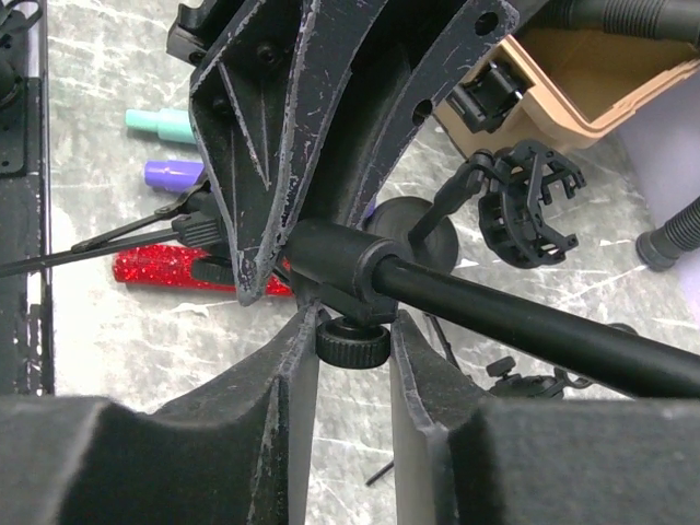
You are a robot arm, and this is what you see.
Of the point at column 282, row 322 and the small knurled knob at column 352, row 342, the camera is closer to the small knurled knob at column 352, row 342.
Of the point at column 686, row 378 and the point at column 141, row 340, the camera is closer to the point at column 686, row 378.
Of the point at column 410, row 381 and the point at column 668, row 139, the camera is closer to the point at column 410, row 381.
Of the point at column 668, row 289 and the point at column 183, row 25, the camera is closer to the point at column 183, row 25.
